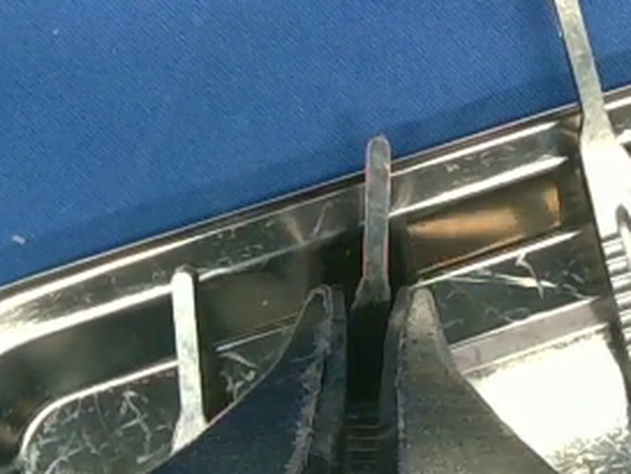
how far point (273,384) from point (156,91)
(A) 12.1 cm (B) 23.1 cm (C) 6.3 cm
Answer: (C) 6.3 cm
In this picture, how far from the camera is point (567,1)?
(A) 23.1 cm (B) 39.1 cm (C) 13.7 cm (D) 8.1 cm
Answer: (C) 13.7 cm
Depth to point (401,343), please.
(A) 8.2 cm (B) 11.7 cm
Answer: (B) 11.7 cm
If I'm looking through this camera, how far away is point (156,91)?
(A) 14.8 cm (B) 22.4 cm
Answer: (A) 14.8 cm
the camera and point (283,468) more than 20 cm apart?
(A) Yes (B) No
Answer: (B) No
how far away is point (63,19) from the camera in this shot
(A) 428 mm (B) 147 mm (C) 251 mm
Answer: (B) 147 mm
